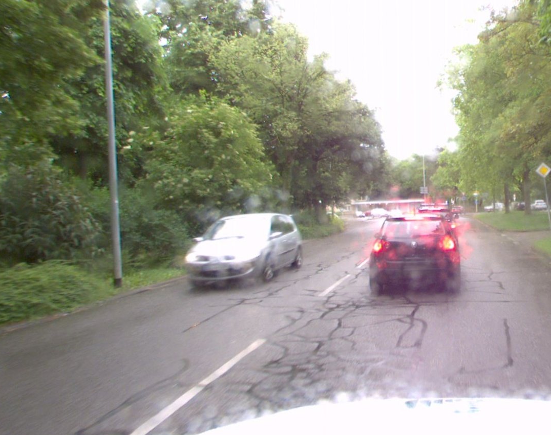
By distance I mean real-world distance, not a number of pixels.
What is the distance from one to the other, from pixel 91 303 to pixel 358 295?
545cm

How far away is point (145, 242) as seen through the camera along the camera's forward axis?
16.9 metres

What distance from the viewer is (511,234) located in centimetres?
2393

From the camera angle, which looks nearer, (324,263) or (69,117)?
(69,117)

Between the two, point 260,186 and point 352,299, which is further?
point 260,186

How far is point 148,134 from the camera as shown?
755 inches

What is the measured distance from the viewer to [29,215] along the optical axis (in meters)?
13.2

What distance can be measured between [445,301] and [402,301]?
753mm

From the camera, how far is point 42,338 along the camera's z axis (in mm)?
8271

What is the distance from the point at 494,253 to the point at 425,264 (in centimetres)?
842

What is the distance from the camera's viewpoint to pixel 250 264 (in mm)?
12400

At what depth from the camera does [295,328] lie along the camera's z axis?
6.91 m

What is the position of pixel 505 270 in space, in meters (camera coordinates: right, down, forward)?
(5.64, 1.34, 11.36)

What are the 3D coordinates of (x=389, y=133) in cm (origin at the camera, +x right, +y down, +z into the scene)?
(924, -677, 3958)

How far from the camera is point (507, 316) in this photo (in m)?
6.52

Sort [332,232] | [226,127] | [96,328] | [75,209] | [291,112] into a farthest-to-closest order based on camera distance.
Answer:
[332,232] > [291,112] > [226,127] > [75,209] > [96,328]

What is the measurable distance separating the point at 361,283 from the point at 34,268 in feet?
23.0

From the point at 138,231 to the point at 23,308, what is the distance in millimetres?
7472

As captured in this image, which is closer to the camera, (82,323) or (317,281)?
(82,323)

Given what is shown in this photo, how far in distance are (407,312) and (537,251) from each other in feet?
32.3

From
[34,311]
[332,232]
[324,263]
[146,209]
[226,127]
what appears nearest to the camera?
[34,311]

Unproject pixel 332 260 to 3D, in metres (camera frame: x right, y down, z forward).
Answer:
(1.90, 1.36, 16.26)

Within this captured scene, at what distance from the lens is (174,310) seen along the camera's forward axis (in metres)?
9.43
